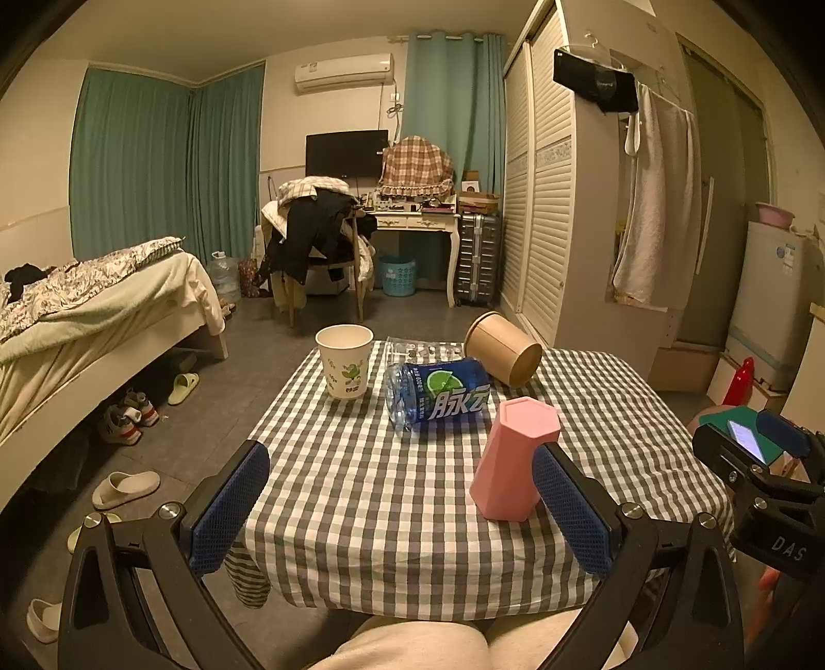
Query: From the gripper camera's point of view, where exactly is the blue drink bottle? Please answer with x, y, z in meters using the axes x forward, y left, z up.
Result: (0.327, -0.039, -0.044)
